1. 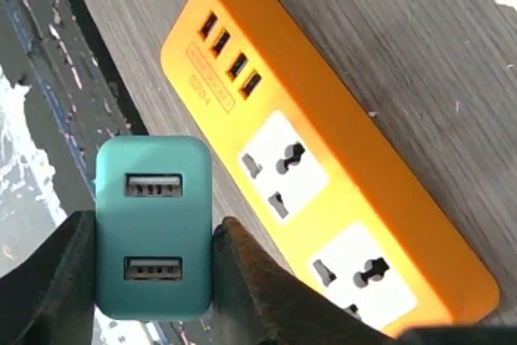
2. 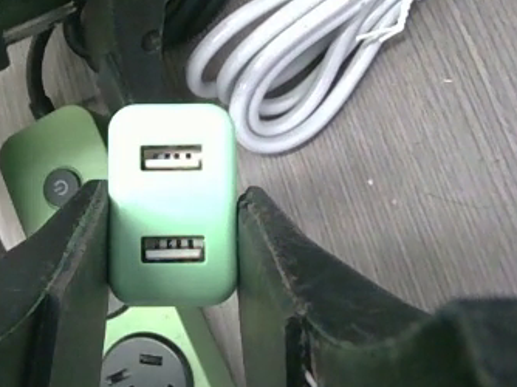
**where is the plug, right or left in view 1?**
left

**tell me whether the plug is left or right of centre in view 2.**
left

